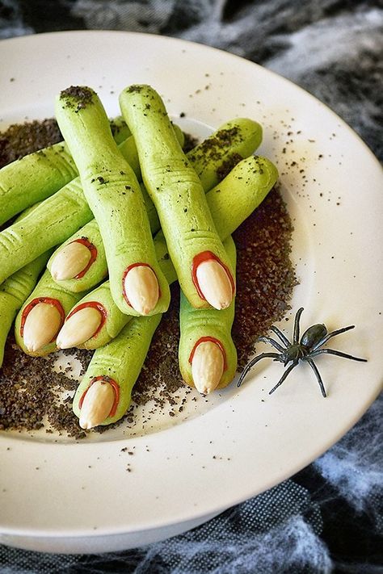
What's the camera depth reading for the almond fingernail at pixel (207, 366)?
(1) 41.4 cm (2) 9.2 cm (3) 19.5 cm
1
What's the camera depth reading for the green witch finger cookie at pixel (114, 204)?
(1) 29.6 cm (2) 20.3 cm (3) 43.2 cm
3
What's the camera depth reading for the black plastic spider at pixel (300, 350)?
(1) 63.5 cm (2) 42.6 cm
2
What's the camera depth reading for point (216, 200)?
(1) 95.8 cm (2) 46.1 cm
2
